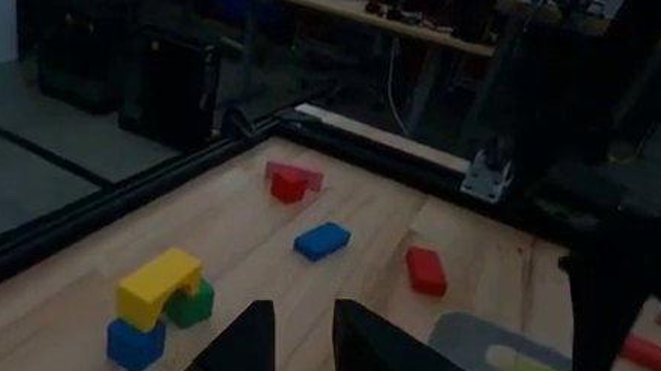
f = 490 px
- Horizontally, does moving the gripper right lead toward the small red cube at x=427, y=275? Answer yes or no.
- Yes
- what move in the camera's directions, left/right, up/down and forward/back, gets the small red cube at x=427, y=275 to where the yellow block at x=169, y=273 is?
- Left by 0.23 m / up by 0.01 m / back by 0.13 m
